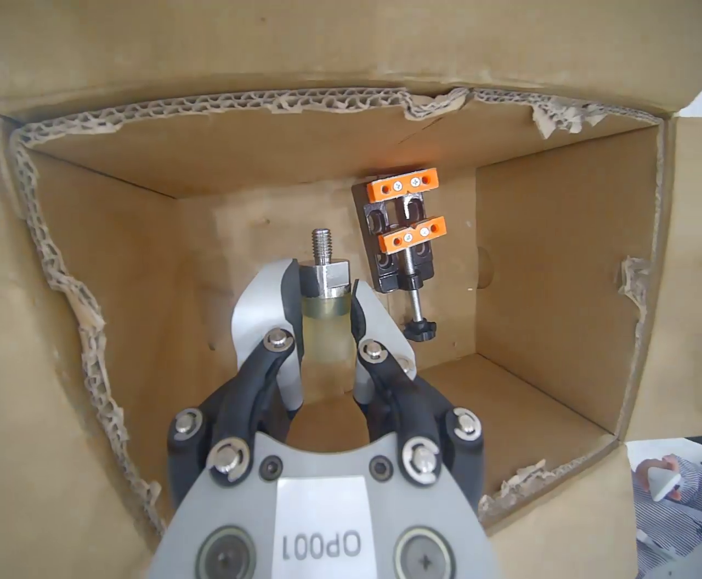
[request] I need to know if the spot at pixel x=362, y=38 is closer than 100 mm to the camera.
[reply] Yes
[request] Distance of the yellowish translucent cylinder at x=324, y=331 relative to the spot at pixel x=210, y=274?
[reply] 143 mm
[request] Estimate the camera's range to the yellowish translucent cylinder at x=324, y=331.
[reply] 126 mm
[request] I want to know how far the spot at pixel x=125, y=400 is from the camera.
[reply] 91 mm
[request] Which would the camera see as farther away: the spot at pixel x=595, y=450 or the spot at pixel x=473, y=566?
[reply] The spot at pixel x=595, y=450
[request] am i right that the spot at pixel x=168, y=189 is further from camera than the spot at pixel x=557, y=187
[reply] No
